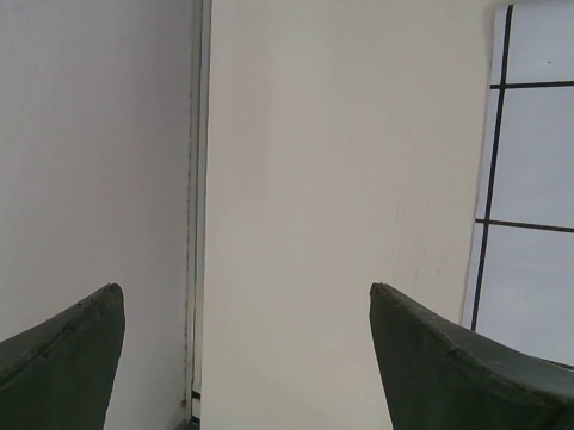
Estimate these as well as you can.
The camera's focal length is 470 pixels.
Q1. Compute the depth of pixel (544, 116) in camera coordinates.
A: 0.284 meters B: 0.183 meters
A1. A

Q2. what is distance between pixel (463, 55) and pixel (544, 116)
A: 0.062 meters B: 0.128 meters
A2. A

Q3. Estimate the distance that separates pixel (87, 230) and pixel (412, 13).
A: 0.145 meters B: 0.213 meters C: 0.311 meters D: 0.099 meters
A3. C

Q4. Length of the straight line joining pixel (18, 219) and pixel (328, 88)?
A: 0.262 meters B: 0.527 meters
A4. A

Q5. Out of pixel (495, 290) and pixel (87, 230), which is closer in?
A: pixel (87, 230) B: pixel (495, 290)
A5. B

Q6. How far is pixel (328, 88) from where the picture was taken?
A: 0.644 meters B: 0.356 meters
A6. B

